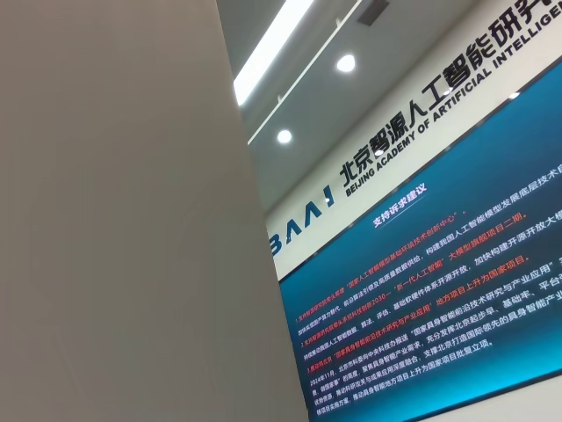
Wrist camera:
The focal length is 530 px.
(1) Which of these two is further from the camera: point column 65, row 229, point column 386, row 373?
Solution: Point column 386, row 373.
(2) Which of these two is further from the camera: point column 285, row 243, point column 516, row 201?
Solution: Point column 285, row 243.
(3) Which of these two is further from the camera: point column 277, row 200, point column 242, row 90?
Solution: Point column 277, row 200.
(4) Based on this photo, what's the distance between point column 516, row 201 and point column 65, row 229?
Solution: Around 4.90m.
(5) Compute the depth of point column 382, row 294 in camera coordinates.
Solution: Around 6.18m.
(6) Distance, point column 277, row 200 to point column 386, row 373?
Solution: Around 2.99m.
